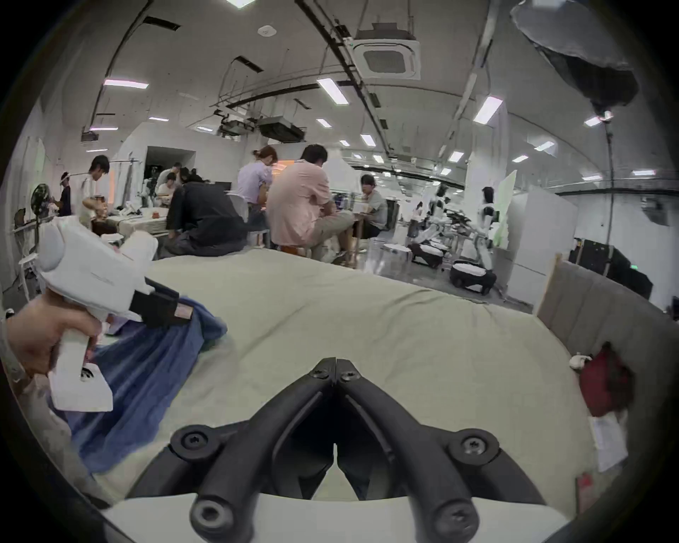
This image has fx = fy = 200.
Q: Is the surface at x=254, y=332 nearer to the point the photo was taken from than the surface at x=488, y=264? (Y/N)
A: Y
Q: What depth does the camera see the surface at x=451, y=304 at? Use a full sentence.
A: Relative to the camera, the surface at x=451, y=304 sits at a depth of 79.7 cm.
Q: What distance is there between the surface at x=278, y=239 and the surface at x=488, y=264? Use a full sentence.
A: A string stretched from the surface at x=278, y=239 to the surface at x=488, y=264 would measure 296.0 cm.
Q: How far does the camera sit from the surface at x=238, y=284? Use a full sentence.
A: Measured from the camera, the surface at x=238, y=284 is 66.9 cm away.
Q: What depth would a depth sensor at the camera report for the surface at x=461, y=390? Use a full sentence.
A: The distance from the camera to the surface at x=461, y=390 is 34.1 cm.
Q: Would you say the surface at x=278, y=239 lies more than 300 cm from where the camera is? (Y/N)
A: N
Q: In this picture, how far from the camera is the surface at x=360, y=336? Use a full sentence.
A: The surface at x=360, y=336 has a depth from the camera of 50.7 cm.
